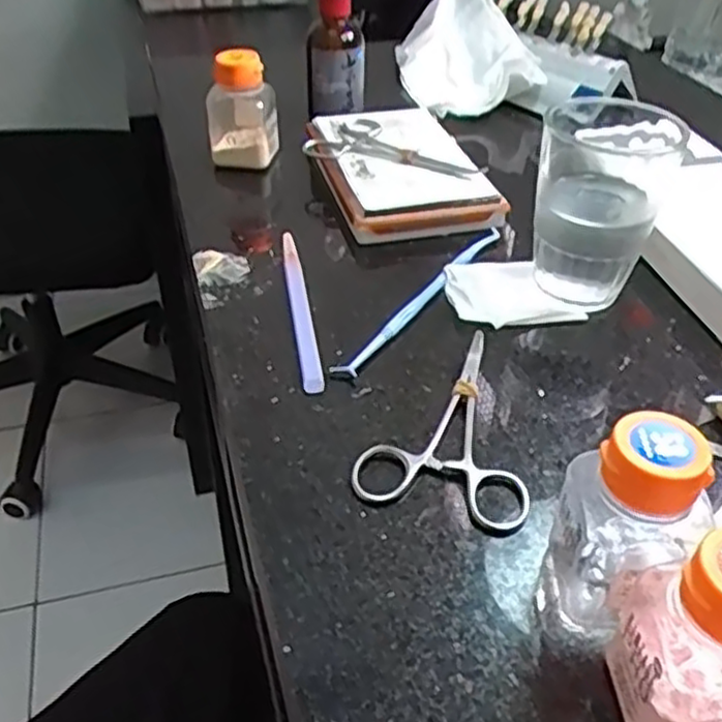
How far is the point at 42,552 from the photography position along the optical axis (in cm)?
129.6

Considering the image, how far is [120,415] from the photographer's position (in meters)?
1.450

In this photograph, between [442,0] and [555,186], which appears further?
[442,0]

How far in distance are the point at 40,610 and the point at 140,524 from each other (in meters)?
0.196

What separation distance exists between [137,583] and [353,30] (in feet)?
3.004

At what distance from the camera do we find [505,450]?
0.324 metres

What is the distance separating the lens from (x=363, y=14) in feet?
3.362

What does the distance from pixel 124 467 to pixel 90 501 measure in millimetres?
83

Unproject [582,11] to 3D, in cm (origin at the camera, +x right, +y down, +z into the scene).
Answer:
(17.9, -28.2, 61.4)

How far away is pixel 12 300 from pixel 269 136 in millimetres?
1381

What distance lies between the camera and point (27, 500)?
1.268 m

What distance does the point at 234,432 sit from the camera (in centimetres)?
33.4

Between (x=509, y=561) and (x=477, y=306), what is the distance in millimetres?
152

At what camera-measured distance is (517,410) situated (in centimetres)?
34.2

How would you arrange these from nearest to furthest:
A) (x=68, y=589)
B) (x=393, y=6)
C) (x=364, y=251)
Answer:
(x=364, y=251)
(x=393, y=6)
(x=68, y=589)

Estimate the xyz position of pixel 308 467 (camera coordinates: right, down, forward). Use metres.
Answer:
(-0.022, 0.044, 0.314)

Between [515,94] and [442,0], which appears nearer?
[515,94]

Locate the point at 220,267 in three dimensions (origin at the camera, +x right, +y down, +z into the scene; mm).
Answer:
(-80, -53, 432)

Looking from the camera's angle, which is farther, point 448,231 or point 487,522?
point 448,231

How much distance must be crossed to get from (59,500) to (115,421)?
0.172 metres

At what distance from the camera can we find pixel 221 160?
53.1cm

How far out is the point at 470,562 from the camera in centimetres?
28.0

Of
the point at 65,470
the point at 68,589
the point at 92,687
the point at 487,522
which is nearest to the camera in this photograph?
the point at 487,522
